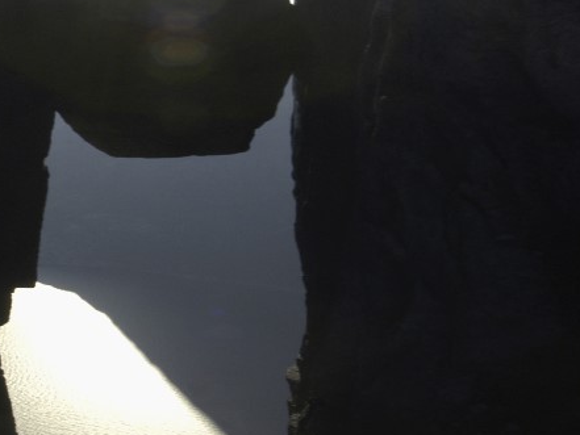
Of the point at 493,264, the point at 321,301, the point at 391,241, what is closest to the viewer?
the point at 493,264

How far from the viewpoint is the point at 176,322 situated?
61998 mm

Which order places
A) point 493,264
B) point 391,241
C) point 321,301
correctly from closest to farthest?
1. point 493,264
2. point 391,241
3. point 321,301

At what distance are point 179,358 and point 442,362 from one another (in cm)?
4069

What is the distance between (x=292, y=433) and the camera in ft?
64.2

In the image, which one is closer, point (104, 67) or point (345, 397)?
point (345, 397)

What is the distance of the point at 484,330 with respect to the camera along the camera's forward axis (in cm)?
1229

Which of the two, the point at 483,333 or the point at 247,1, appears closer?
the point at 483,333

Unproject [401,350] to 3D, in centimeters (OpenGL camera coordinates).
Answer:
(139, -166, -1394)

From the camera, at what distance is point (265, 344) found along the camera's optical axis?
5712cm

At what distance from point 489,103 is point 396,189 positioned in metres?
2.40

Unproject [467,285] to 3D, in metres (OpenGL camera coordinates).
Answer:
(2.00, -0.76, -12.60)

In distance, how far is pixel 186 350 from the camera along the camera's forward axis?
54.9m

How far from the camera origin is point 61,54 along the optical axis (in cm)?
1881

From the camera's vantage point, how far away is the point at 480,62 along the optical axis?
11779 mm

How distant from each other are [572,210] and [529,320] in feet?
4.22

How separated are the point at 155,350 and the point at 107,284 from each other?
72.2 feet

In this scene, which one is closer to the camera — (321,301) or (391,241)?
(391,241)

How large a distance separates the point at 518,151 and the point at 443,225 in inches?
62.8

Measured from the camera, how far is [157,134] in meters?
20.3

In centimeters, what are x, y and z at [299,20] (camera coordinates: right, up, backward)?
(16, 344, -1868)

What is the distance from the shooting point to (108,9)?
1812 cm

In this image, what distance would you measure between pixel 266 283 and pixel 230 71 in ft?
190
